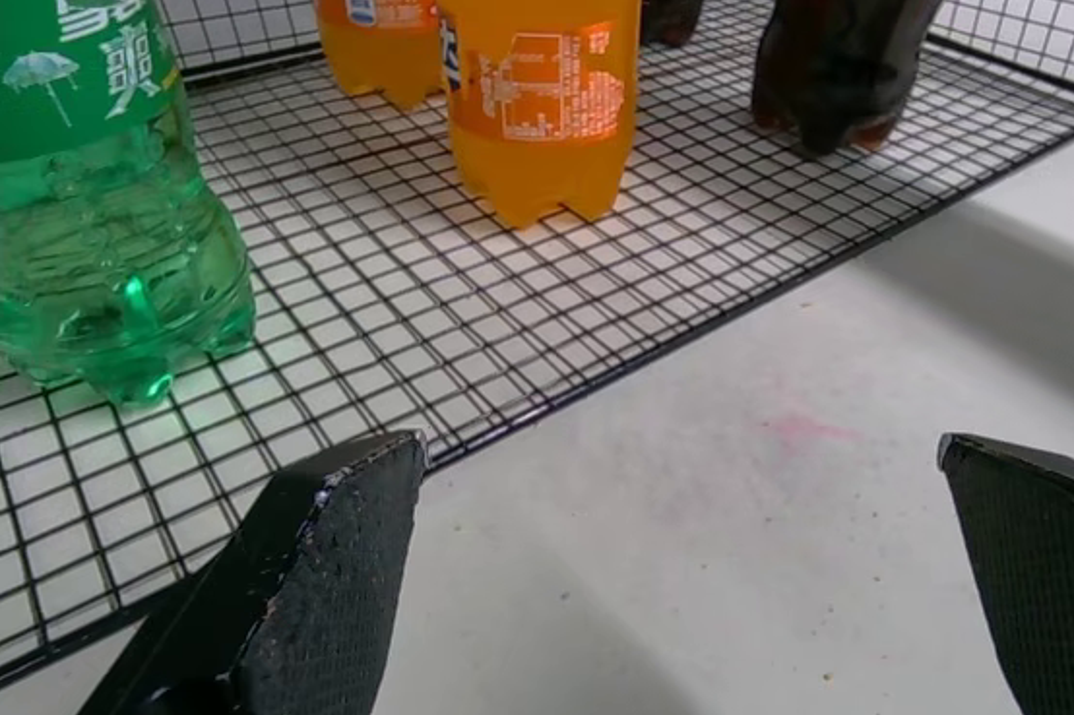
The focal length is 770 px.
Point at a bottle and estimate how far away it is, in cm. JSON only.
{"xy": [536, 2], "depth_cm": 20.9}
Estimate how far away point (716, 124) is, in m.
0.32
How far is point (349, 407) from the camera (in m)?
0.19
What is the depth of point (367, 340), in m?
0.21
